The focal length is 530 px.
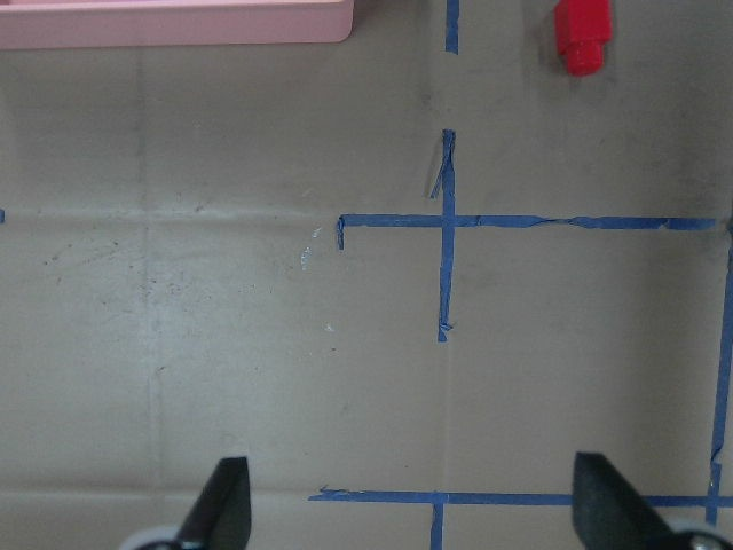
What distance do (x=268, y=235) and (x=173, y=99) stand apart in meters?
0.133

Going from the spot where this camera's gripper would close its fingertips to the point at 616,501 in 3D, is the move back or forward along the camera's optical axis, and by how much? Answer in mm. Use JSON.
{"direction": "back", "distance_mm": 42}

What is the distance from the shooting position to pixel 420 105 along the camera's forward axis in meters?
0.428

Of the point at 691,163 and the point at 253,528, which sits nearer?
the point at 691,163

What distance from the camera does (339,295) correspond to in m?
0.447

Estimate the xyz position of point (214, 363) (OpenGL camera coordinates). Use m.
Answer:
(-0.131, -0.074, -0.455)

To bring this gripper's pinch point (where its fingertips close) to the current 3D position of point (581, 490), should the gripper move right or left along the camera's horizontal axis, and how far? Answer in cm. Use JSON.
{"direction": "right", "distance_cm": 4.4}

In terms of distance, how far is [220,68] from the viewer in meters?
0.426

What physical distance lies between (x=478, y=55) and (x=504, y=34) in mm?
26

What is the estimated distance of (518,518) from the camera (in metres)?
0.469

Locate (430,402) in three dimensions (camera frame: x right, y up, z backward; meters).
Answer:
(0.053, -0.108, -0.457)

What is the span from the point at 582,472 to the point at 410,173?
32.6 centimetres

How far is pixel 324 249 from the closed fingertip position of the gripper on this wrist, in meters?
0.297

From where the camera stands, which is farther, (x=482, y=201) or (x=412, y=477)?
(x=412, y=477)

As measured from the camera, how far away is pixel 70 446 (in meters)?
0.466

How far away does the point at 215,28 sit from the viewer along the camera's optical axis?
0.374 m

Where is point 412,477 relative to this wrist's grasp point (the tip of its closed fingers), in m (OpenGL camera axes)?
(0.027, -0.118, -0.305)

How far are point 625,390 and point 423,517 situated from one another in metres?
0.208

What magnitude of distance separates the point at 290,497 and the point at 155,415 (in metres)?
0.139

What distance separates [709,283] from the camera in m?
0.441

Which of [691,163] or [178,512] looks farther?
[178,512]

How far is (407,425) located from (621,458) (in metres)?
0.189

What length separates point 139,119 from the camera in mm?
432

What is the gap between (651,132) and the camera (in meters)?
0.428

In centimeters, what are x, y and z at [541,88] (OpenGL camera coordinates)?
(13.9, 15.1, -42.5)
